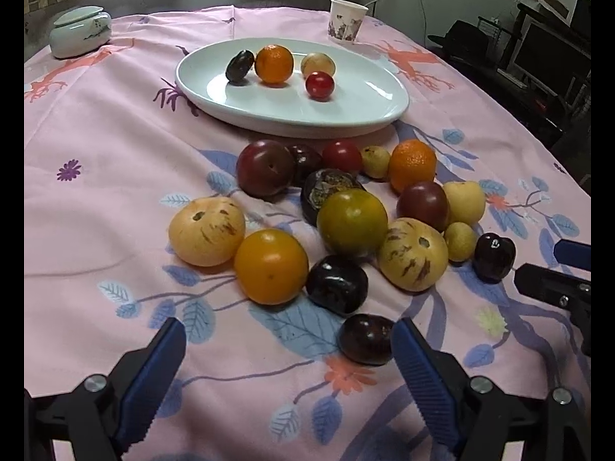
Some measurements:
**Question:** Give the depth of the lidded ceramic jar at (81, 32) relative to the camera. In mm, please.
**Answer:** 373

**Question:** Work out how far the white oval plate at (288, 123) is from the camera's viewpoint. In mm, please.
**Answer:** 229

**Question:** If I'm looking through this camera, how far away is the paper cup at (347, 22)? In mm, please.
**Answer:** 479

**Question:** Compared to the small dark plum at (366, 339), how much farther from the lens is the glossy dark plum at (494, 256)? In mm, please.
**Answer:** 50

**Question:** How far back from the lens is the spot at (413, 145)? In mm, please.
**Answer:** 227

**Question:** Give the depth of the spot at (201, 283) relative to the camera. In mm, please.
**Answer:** 164

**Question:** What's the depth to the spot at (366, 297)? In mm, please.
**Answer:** 175

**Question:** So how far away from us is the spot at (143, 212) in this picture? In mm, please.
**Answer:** 191

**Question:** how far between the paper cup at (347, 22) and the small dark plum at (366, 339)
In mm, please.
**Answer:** 554

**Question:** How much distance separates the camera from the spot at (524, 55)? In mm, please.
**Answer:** 1094

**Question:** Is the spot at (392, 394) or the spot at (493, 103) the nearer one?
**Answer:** spot at (392, 394)

